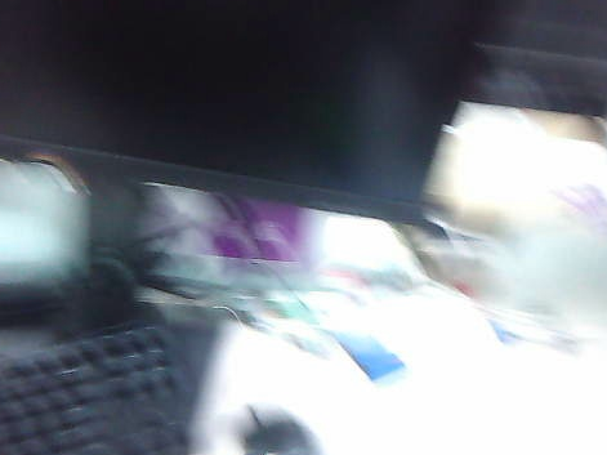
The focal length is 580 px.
Query: I need to know: is the mouse at (285, 449) over 90 cm from the camera? (yes/no)
Result: no
Query: Estimate how far from the lens the keyboard at (27, 422) is. Give it in centimeters.
Result: approx. 49.2 cm
Query: Looking at this photo, is pixel (129, 139) or pixel (565, 126) farther from where the picture was taken?
Result: pixel (565, 126)
